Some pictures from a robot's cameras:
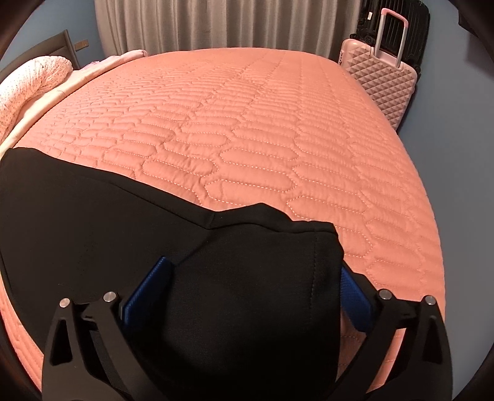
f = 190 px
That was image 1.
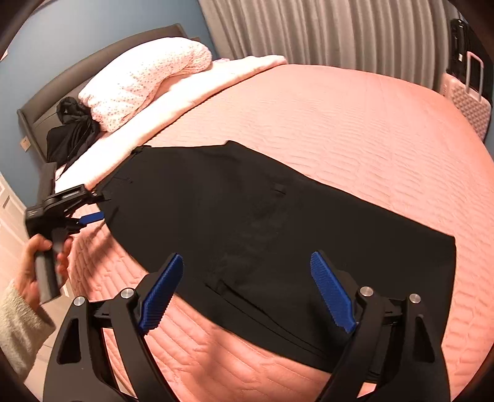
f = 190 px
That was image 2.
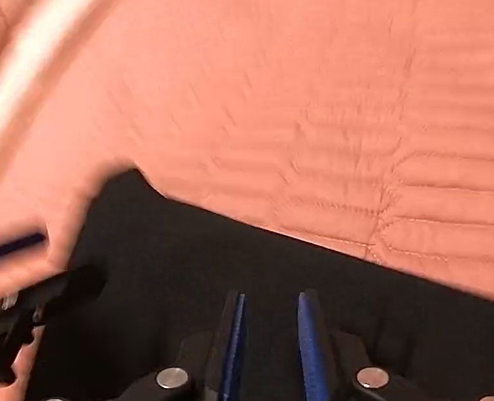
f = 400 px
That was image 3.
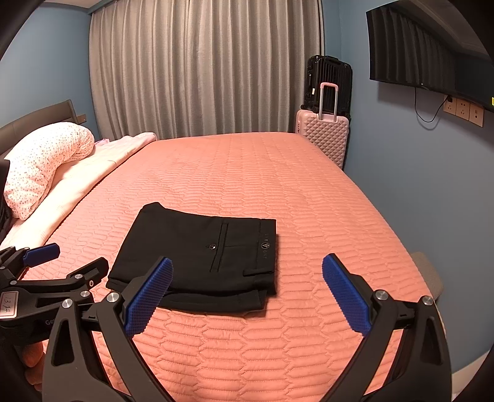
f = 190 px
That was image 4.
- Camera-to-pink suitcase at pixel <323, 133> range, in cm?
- about 123.6 cm
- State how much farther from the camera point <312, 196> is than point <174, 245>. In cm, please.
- about 17.6 cm
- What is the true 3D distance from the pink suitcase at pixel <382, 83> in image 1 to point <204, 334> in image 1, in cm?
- about 100.6 cm
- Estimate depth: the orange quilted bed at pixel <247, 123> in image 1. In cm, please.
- about 19.4 cm
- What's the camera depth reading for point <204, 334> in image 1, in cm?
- about 7.3 cm
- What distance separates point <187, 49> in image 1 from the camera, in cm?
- about 95.7 cm
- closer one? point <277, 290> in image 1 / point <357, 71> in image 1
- point <277, 290> in image 1
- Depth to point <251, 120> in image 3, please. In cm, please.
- about 25.5 cm
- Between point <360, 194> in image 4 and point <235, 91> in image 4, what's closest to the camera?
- point <360, 194> in image 4
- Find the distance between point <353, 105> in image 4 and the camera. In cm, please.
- about 113.0 cm
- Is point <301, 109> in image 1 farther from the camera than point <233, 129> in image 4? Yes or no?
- no
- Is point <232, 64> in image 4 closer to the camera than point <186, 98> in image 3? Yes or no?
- no
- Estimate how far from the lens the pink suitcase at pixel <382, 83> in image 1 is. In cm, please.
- about 56.1 cm
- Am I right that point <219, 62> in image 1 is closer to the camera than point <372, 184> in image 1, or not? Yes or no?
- no
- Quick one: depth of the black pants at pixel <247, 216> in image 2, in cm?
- about 22.8 cm
